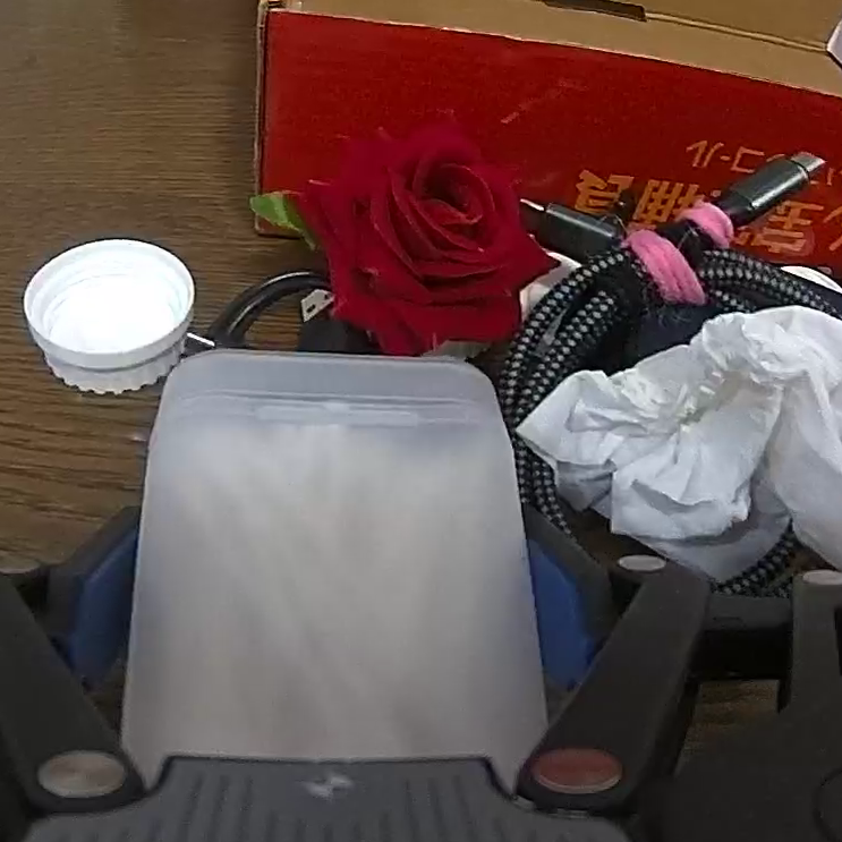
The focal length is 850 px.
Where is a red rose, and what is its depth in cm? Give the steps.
Pixel: (418, 228)
Endpoints: (390, 138), (462, 339)
Span in pixels = sqrt((462 - 390)^2 + (339 - 138)^2) = 214 px
True span: about 4.9 cm
Distance = focal length * true span / span in pixels = 850 * 4.9 / 214 = 19.5 cm
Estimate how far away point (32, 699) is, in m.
0.069
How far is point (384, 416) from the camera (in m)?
0.140
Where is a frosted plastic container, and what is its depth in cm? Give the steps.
Pixel: (330, 596)
Endpoints: (137, 564), (527, 569)
Span in pixels = sqrt((527 - 137)^2 + (569 - 564)^2) = 390 px
True span: about 5.9 cm
Distance = focal length * true span / span in pixels = 850 * 5.9 / 390 = 12.9 cm
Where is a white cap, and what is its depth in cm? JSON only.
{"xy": [103, 309], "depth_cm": 19.8}
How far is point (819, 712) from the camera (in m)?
0.061
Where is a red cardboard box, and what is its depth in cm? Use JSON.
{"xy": [532, 53], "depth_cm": 20.3}
